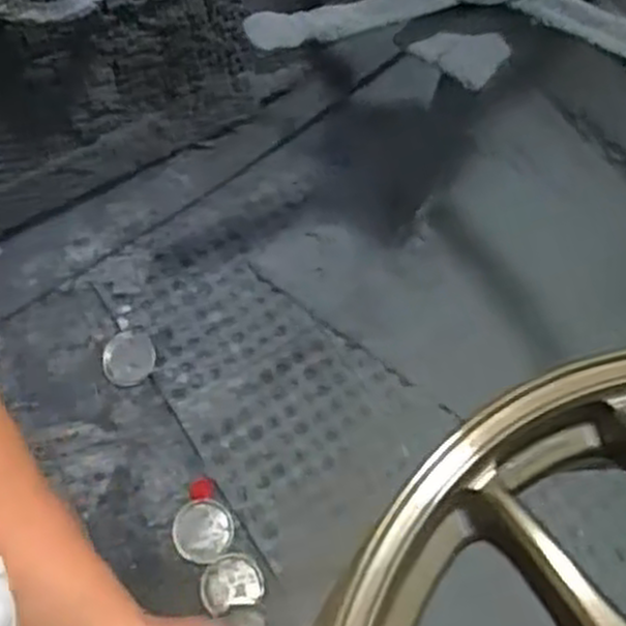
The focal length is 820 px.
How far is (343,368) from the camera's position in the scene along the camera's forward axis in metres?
1.570

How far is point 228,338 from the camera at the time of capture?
1.571m

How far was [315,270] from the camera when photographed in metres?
1.664

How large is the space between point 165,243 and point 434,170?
596 mm

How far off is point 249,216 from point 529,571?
1301 mm

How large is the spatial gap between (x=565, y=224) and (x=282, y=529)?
3.034ft

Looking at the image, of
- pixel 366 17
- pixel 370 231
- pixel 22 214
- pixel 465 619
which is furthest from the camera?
pixel 370 231

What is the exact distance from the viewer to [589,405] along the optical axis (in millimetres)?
484

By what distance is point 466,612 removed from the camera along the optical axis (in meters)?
1.202

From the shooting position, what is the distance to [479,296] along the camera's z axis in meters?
1.611

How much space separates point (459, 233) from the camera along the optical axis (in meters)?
1.677

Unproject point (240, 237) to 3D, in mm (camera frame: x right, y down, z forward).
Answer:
(-150, -158, 1680)

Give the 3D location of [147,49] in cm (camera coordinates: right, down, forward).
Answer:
(-28.2, -44.9, 134.3)

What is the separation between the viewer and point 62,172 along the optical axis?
4.920 feet

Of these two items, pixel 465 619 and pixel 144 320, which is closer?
pixel 465 619

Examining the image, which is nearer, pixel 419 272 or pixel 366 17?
pixel 366 17

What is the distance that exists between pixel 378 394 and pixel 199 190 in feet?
1.820

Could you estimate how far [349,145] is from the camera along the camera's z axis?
69.85 inches

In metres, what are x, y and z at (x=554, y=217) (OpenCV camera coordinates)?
(0.535, -0.219, 1.861)

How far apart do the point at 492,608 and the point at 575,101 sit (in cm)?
110.0

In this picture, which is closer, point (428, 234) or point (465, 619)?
point (465, 619)

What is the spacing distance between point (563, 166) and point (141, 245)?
3.085 ft

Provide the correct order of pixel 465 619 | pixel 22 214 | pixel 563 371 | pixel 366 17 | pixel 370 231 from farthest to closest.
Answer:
pixel 370 231 > pixel 22 214 > pixel 465 619 > pixel 366 17 > pixel 563 371
